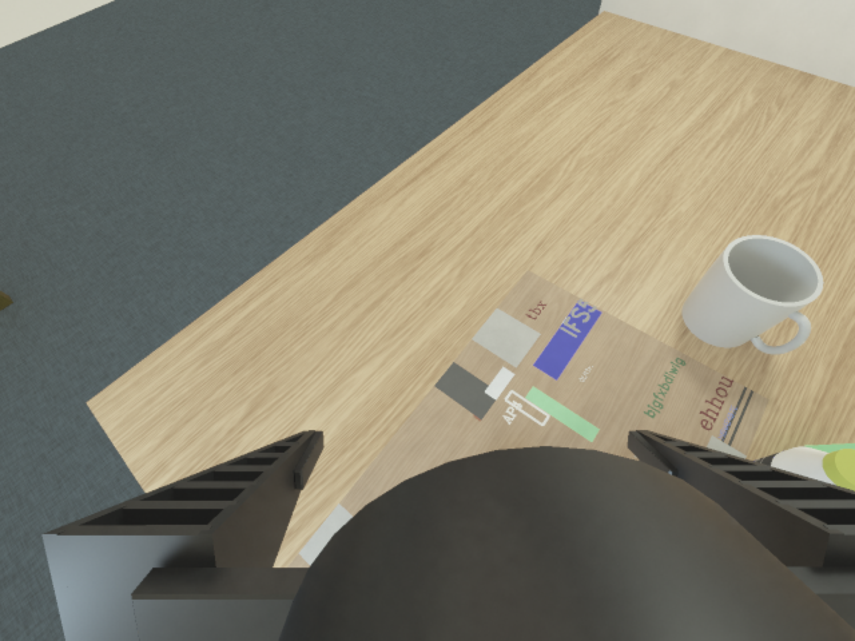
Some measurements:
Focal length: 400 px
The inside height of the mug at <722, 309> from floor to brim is 0.105 meters.
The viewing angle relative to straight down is 30°.
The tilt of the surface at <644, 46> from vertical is 90°.
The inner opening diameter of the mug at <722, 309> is 0.089 meters.
